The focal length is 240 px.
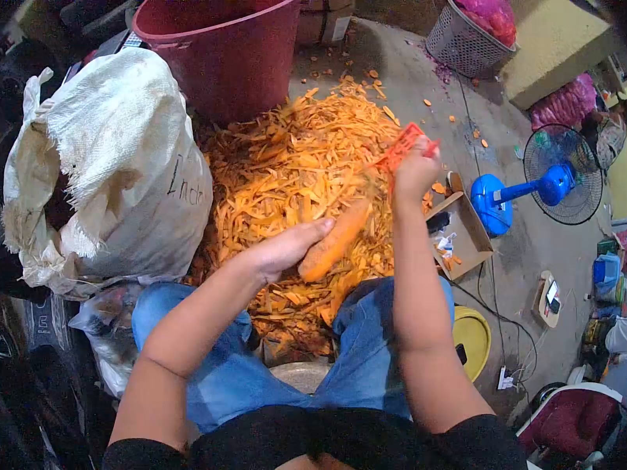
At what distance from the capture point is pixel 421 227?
30.4 cm

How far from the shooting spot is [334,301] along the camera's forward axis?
67.9cm

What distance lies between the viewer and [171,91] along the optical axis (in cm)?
26.8

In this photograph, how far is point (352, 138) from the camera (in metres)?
0.657

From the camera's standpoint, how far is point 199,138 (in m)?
0.779

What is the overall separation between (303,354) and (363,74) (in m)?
1.192

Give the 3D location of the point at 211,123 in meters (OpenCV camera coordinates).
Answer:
(-0.367, -0.406, 0.750)

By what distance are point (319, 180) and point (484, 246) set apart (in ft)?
2.230

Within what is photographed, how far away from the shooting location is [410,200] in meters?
0.302

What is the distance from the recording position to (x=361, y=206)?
0.291 meters

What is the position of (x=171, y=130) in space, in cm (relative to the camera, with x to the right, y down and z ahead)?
(-21.5, -16.0, 29.5)

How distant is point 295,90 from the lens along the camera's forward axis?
85.8 cm

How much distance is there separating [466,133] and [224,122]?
3.674 feet

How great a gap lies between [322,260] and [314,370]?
354 mm

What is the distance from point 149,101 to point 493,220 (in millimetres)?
1210

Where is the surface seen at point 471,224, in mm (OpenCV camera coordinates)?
(584, -42, 755)

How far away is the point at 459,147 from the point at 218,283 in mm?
1161

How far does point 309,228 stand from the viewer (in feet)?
0.920
